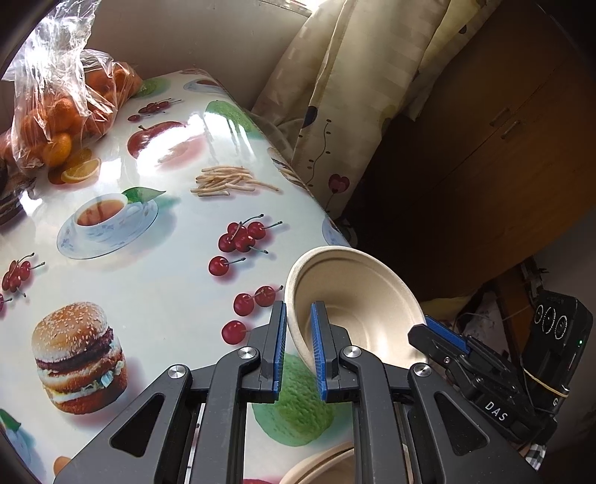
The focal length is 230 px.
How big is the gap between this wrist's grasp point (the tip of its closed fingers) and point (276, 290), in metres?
0.07

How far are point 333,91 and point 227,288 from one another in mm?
346

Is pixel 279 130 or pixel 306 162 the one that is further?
pixel 279 130

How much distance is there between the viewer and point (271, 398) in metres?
0.07

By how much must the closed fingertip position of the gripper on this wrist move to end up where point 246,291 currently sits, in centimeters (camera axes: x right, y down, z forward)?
(-4.2, 0.1, 5.8)

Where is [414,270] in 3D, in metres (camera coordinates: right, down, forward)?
(0.470, 0.081, 0.822)

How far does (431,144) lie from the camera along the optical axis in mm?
631

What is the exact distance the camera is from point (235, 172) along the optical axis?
0.784ft

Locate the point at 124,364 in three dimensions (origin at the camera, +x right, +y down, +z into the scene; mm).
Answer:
(-125, 84, 115)

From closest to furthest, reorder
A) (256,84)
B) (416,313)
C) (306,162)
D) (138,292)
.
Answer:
(138,292)
(416,313)
(306,162)
(256,84)

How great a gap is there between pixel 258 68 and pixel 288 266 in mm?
524

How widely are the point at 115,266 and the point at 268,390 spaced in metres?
0.16

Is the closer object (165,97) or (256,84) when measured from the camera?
(165,97)

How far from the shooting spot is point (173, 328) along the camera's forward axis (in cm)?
14.8

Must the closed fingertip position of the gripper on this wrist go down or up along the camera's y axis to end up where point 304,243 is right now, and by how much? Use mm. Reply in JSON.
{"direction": "up", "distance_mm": 41}

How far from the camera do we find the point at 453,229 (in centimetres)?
66.5

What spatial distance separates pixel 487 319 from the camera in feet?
2.53

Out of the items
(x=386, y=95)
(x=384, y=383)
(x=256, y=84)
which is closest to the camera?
(x=384, y=383)

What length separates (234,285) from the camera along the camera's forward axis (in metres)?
0.19

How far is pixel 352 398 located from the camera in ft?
0.22

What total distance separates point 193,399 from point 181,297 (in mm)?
113

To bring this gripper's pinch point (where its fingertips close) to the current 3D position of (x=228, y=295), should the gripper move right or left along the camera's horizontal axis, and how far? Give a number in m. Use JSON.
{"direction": "left", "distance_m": 0.056}

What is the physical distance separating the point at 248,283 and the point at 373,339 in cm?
12.0

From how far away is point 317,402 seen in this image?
6.49 inches

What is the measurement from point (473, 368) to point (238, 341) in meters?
0.18

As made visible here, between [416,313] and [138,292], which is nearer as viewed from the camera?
[138,292]

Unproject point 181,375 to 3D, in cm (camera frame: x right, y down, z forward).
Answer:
(-4.0, 4.4, 6.4)
